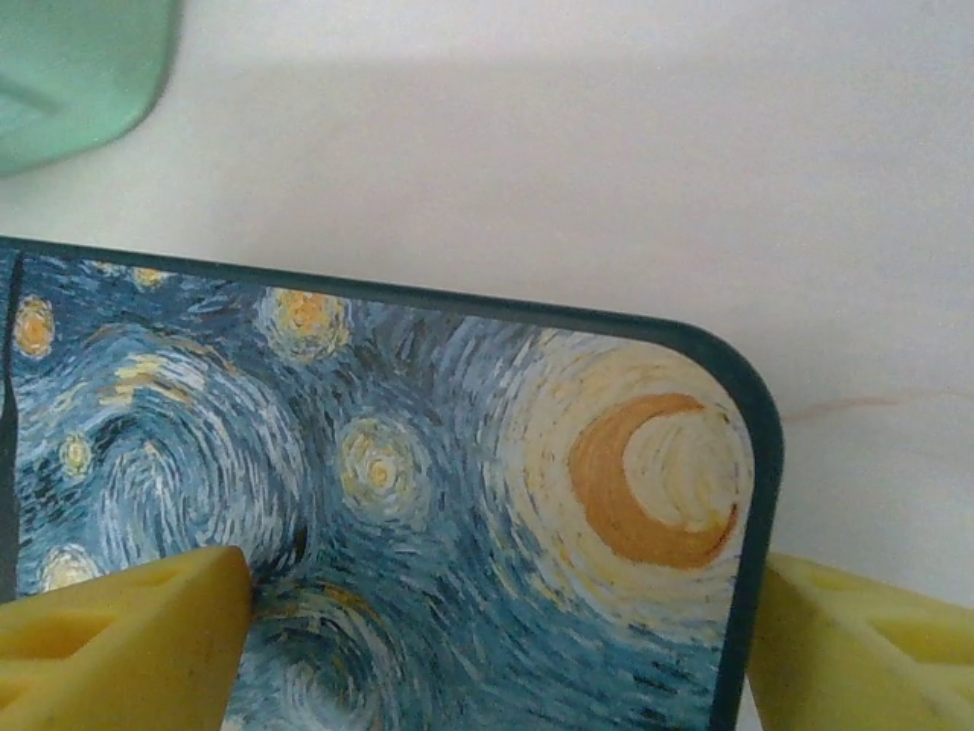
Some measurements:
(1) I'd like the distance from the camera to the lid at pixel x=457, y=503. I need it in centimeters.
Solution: around 7.7 centimetres
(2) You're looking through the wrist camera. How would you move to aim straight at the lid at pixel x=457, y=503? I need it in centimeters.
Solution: 0.5 centimetres to the left; 2.2 centimetres up
